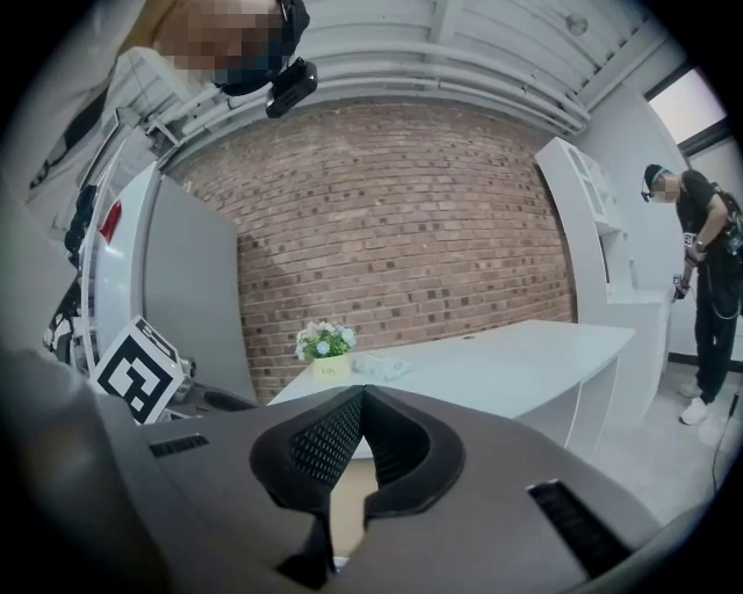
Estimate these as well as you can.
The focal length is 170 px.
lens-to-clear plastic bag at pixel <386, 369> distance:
46.2cm
